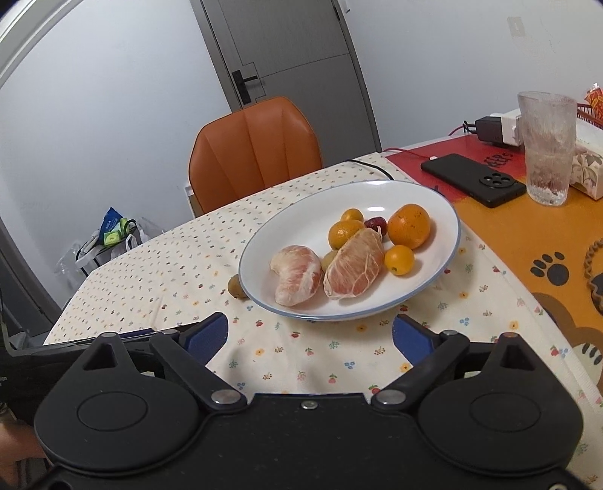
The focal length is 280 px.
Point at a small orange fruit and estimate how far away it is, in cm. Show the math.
Pixel: (409, 225)
Edge pixels: (394, 212), (424, 241)
Size in the image = sqrt((424 - 394)^2 + (241 - 212)^2) = 42 px
Actual size: about 3.8 cm
Distance = focal length * actual size / size in the image = 280 * 3.8 / 42 = 25.3 cm
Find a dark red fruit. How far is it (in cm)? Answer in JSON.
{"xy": [377, 223], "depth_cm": 26.9}
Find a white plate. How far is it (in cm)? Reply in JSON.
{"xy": [304, 223], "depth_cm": 33.1}
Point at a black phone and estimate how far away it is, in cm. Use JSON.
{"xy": [493, 187], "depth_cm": 29.1}
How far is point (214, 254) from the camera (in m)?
0.382
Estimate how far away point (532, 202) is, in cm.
25.8
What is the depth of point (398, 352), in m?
0.180
